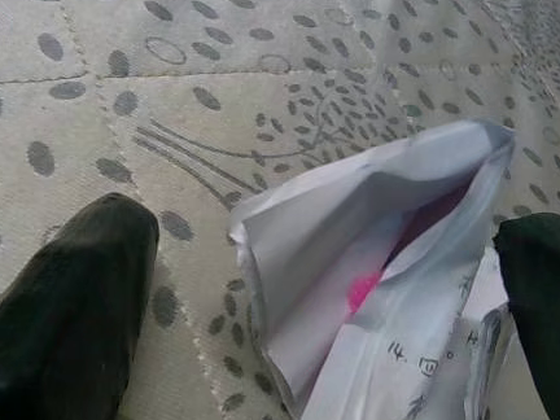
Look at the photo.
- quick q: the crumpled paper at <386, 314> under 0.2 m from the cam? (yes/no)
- yes
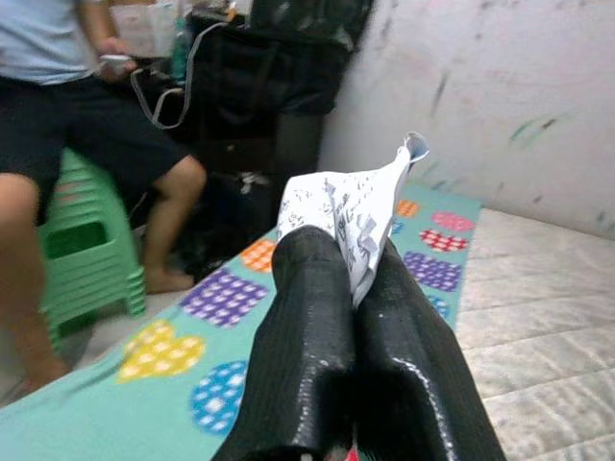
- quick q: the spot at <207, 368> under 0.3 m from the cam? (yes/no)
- no
